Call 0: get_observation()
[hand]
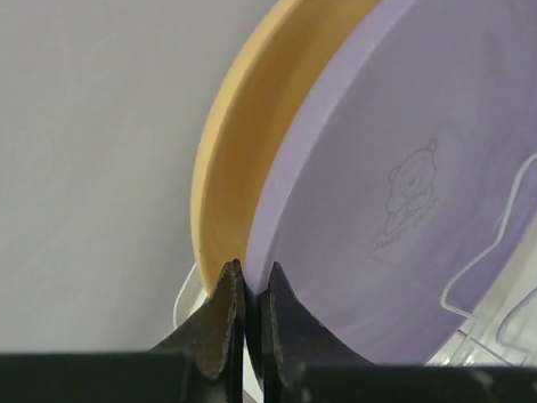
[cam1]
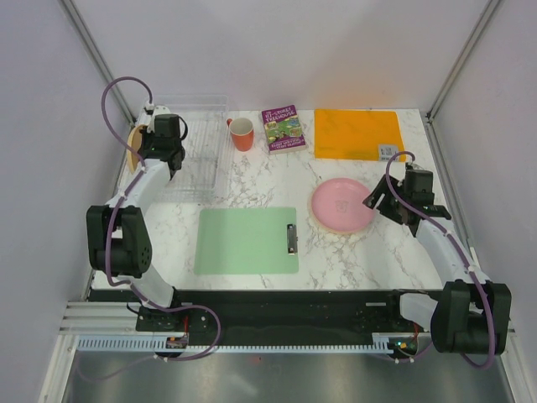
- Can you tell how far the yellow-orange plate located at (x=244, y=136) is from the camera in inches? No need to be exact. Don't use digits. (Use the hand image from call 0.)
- Six inches
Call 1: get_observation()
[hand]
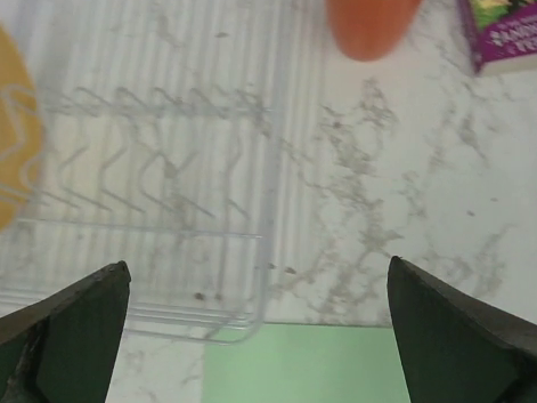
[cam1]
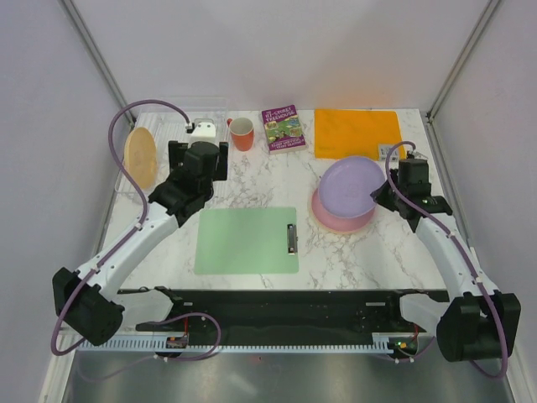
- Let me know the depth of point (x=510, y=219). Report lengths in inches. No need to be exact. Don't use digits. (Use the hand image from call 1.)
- Fourteen inches
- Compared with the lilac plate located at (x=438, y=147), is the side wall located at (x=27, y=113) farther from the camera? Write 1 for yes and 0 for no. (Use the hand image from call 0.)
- 1
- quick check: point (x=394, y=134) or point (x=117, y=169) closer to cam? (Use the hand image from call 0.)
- Point (x=394, y=134)
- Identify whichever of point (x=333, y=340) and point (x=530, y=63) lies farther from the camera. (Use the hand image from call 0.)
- Point (x=530, y=63)
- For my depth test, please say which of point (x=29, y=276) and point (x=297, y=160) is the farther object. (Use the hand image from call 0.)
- Point (x=29, y=276)
